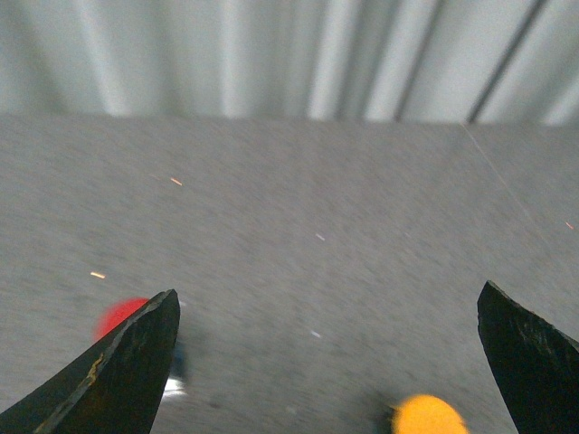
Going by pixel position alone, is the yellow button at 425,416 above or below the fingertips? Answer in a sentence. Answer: In the photo, the yellow button at 425,416 is below the fingertips.
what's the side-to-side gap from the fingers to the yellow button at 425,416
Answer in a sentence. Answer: The sideways correction needed to align the end effector with the yellow button at 425,416 is 6.4 cm to the right.
